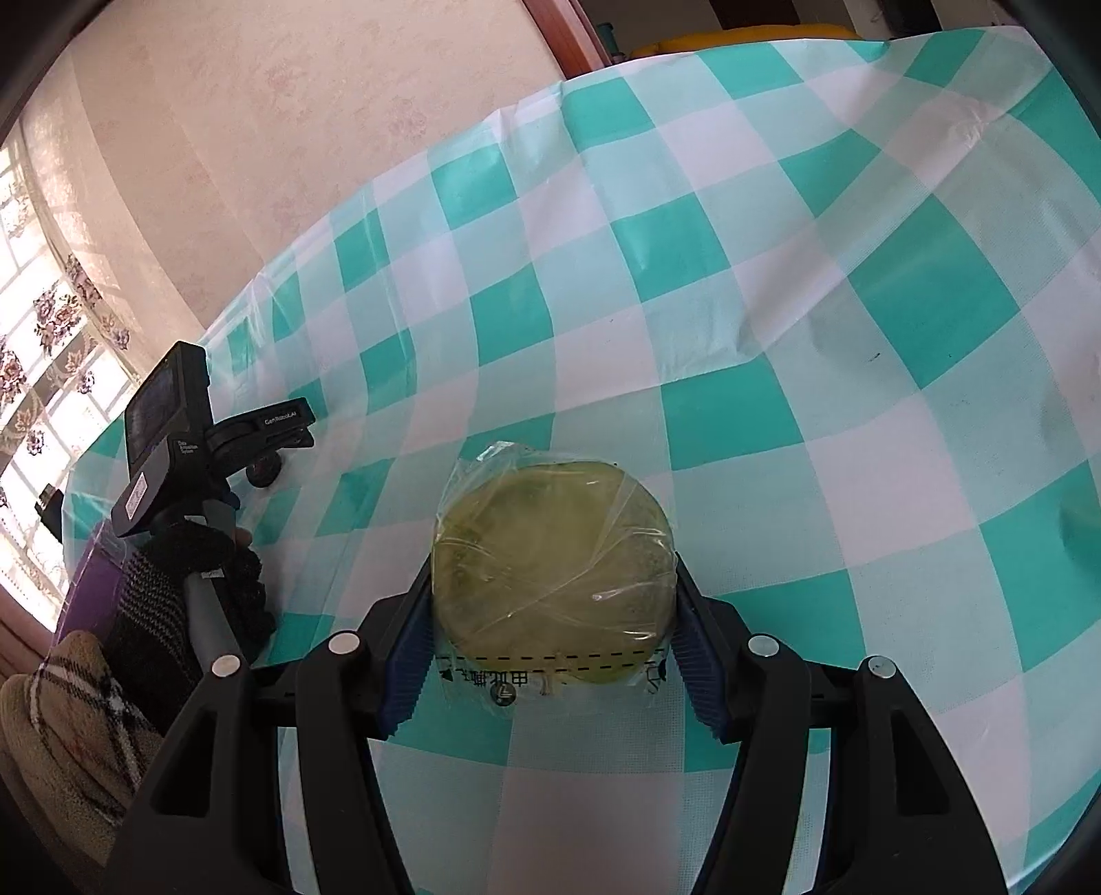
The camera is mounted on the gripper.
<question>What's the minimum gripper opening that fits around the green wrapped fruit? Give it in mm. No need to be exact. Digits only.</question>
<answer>61</answer>
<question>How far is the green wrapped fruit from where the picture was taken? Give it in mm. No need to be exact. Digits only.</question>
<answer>97</answer>
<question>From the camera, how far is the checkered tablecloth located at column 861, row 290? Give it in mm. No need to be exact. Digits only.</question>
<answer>127</answer>
